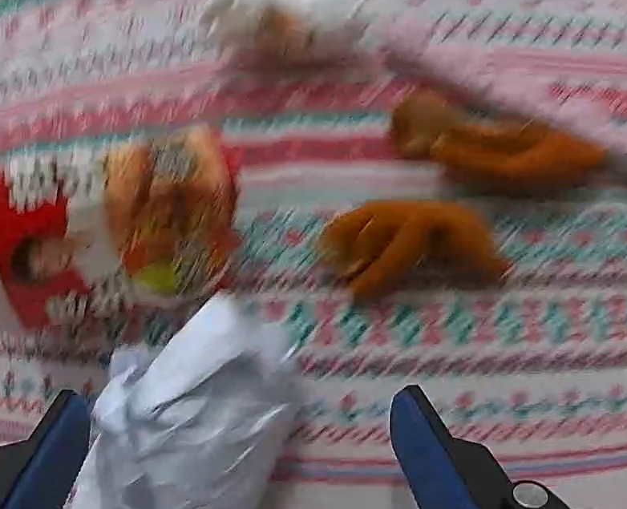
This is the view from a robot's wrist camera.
Where in the image can you see the patterned tablecloth? (Use "N/A" if it's out of view.) -> 571,382
Looking at this photo, what's the depth of the spot at 240,137? [inches] Answer in a sentence. -> The spot at 240,137 sits about 7.7 in away.
What's the distance from my viewpoint to the crumpled pale wrapper @ 187,462? [inches] Answer in a sentence. (Use "N/A" if it's out of view.) -> The crumpled pale wrapper @ 187,462 sits about 4.4 in away.
Give a pixel on a red snack packet, and its distance along the optical axis in inches. (Use "N/A" if it's out of view.) -> 107,230, 5.2 in
